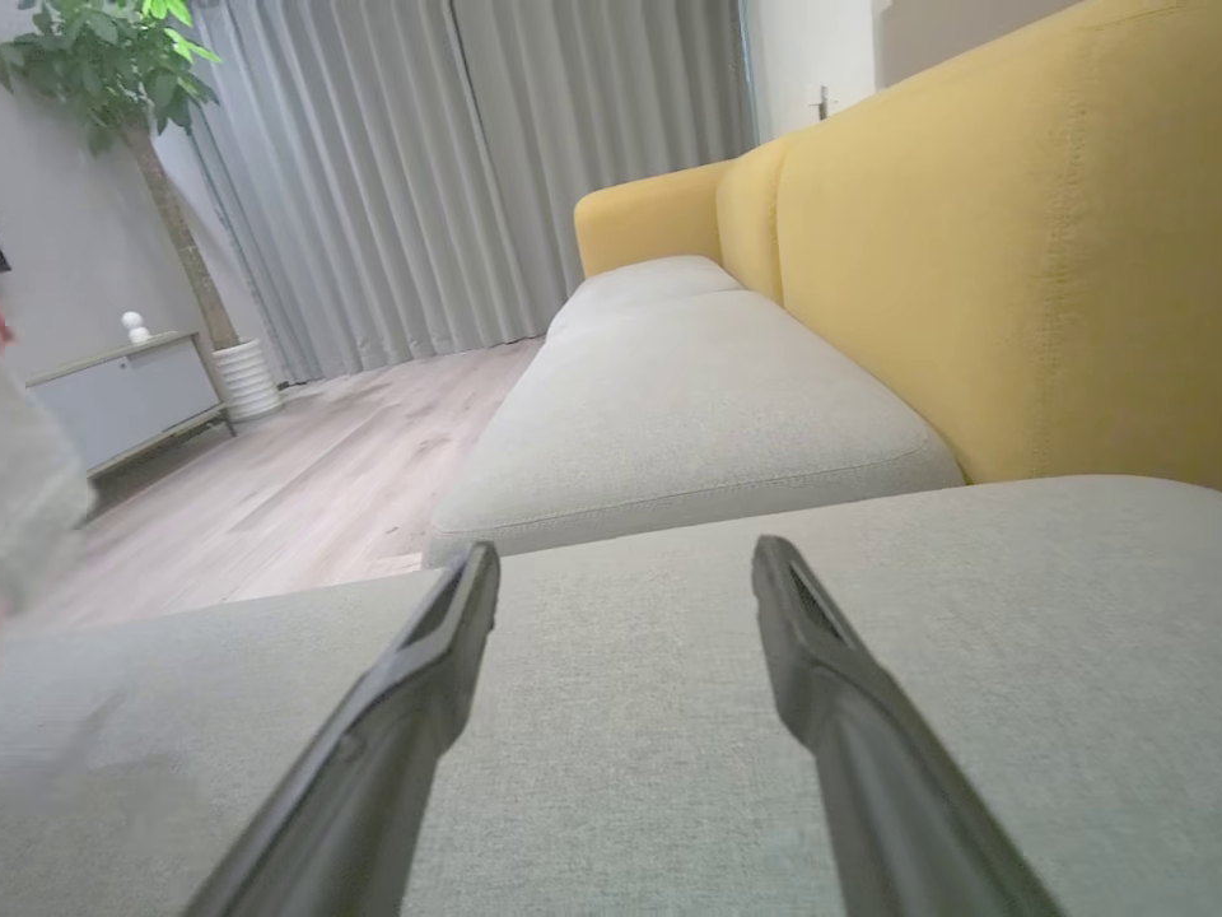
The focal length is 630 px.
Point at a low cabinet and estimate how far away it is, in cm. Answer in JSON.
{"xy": [120, 394], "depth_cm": 228.3}
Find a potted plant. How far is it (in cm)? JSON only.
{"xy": [147, 101], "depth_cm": 259.1}
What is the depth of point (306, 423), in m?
2.82
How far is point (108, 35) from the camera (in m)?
2.35
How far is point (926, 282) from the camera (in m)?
0.67
